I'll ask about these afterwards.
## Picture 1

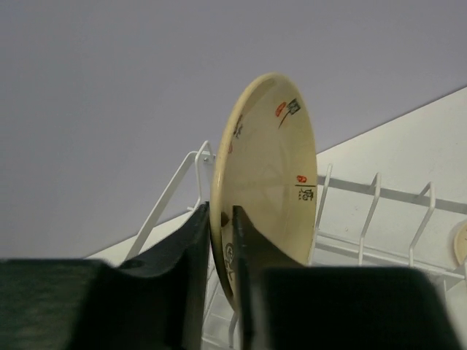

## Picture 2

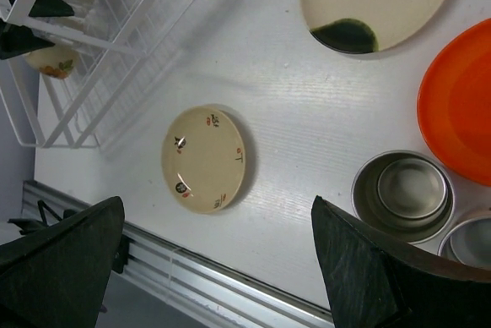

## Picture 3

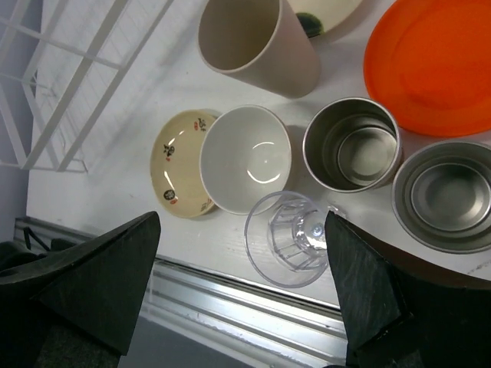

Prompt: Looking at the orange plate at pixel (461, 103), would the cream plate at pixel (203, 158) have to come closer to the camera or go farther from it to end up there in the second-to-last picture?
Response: closer

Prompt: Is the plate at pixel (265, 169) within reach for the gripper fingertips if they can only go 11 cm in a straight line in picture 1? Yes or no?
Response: yes

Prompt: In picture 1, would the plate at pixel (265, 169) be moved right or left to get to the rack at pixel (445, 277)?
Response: right

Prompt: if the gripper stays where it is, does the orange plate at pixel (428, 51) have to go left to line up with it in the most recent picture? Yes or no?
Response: yes

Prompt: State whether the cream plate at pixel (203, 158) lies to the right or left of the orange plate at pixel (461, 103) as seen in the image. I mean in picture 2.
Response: left

